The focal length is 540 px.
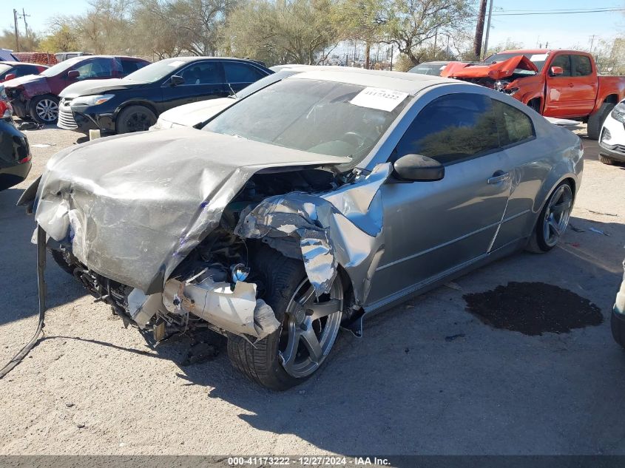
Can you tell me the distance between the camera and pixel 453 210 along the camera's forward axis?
12.6 feet

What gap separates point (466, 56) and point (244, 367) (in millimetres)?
28818

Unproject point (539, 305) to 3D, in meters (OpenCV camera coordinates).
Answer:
(1.85, 0.58, 4.36)

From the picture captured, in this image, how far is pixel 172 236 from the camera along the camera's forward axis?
261cm

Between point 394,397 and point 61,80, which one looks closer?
point 394,397

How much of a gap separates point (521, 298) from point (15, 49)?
230 ft

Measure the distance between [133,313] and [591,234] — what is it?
5.39 m

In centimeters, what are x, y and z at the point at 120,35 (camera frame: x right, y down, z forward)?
(-1463, -1508, 4084)

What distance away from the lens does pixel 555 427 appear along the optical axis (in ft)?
9.62

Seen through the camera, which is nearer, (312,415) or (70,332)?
(312,415)

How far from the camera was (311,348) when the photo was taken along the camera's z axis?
3.16m

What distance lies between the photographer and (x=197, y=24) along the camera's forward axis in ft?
124

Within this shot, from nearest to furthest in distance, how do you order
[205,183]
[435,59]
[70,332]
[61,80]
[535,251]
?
[205,183], [70,332], [535,251], [61,80], [435,59]

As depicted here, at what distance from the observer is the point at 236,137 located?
12.8ft

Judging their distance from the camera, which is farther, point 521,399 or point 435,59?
point 435,59

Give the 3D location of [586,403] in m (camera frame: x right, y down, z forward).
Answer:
(1.61, 1.00, 3.16)

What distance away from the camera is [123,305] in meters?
3.08

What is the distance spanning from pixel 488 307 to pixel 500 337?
46cm

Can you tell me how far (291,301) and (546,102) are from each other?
10.3 metres

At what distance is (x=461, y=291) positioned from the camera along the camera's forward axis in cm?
453

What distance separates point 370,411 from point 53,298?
2.55 m

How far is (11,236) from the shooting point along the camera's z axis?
5246 millimetres

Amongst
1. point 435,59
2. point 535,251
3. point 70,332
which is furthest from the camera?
point 435,59
